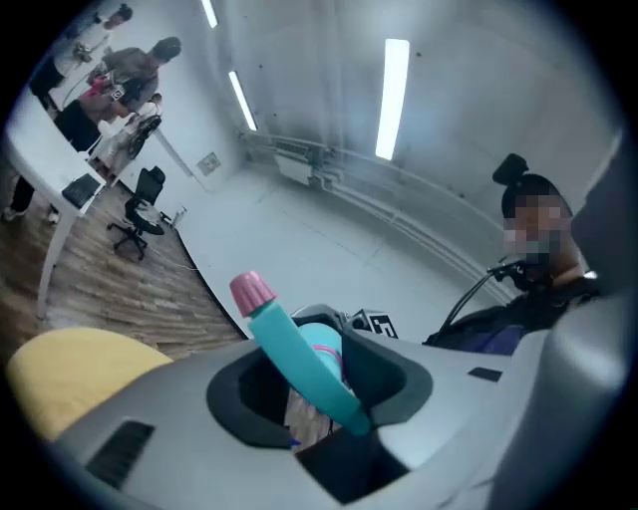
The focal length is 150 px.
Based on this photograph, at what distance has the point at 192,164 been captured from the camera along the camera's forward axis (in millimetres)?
2965

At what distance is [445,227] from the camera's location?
2290mm

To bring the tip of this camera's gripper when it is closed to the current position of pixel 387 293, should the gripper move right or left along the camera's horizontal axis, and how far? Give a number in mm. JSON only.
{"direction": "right", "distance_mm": 1060}

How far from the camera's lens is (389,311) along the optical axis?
2.09m

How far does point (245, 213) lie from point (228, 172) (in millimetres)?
2020

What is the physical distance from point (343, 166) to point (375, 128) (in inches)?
37.08

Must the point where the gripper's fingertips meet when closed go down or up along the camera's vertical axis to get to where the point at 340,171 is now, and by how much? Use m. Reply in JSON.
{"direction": "up", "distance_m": 1.505}

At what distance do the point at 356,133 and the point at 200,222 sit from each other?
13.657ft

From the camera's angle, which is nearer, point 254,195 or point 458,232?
point 458,232

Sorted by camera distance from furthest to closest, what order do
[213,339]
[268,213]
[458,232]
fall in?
[268,213] → [458,232] → [213,339]

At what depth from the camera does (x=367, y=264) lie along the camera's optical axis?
8.010ft

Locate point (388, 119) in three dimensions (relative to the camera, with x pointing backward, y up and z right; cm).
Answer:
(-113.9, 133.0, 69.1)

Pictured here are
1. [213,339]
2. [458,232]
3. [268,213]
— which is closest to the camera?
[213,339]

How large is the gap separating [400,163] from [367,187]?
77.7cm

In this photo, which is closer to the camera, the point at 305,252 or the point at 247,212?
the point at 305,252

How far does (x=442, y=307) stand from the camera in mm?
1964

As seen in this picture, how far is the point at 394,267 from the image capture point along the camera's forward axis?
2.36 meters

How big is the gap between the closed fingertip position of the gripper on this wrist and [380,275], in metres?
2.46

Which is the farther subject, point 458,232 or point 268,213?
point 268,213

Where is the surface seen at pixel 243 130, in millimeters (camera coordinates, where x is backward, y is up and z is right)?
(-3169, 3260, -2046)

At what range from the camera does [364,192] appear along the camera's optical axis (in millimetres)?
2780

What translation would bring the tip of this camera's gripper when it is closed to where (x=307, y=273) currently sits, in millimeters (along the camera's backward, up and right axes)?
(-2391, -322, -208)

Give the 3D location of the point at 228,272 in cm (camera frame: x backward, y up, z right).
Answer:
(-268.6, -42.1, -178.3)

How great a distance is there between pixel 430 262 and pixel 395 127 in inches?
85.77

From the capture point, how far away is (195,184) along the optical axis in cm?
334.9

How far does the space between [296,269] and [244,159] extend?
13.460 ft

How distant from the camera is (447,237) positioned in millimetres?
2227
